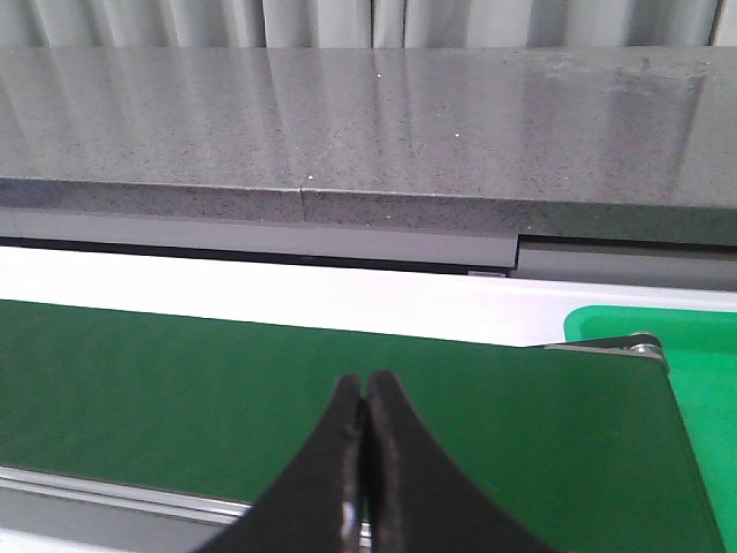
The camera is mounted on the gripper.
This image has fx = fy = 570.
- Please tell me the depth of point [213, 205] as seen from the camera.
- around 607 millimeters
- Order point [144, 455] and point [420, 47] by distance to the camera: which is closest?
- point [144, 455]
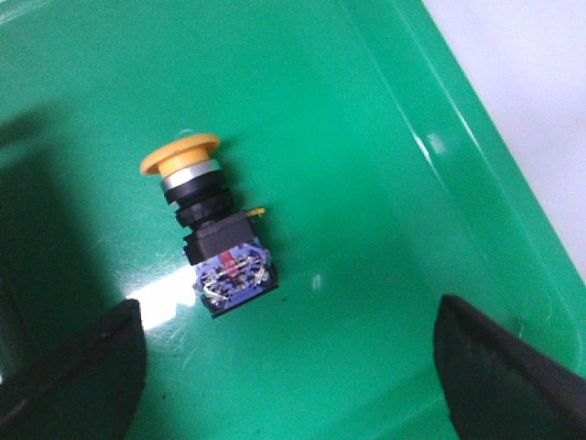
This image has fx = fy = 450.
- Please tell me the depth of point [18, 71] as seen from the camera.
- around 231 millimeters
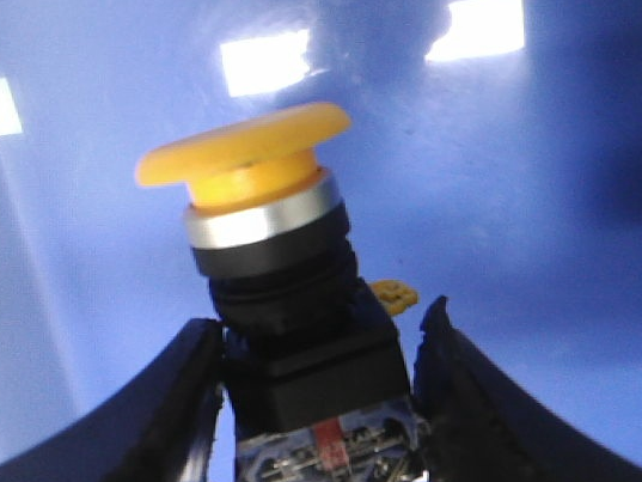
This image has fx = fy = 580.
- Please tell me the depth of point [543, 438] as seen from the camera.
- around 79 millimeters
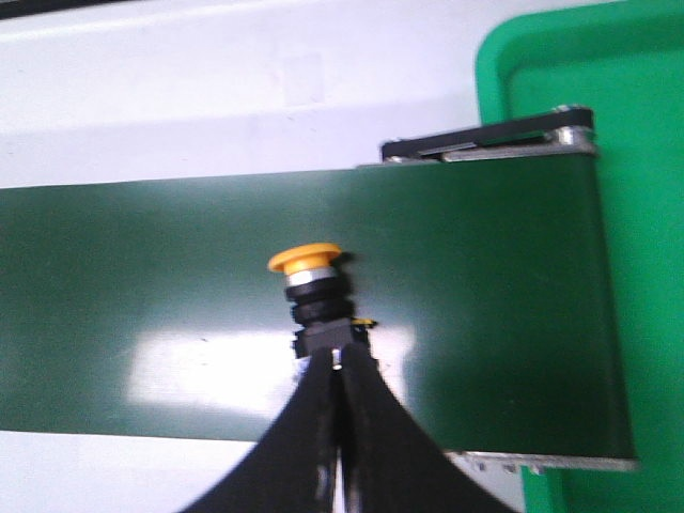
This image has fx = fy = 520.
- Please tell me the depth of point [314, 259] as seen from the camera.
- around 271 millimeters
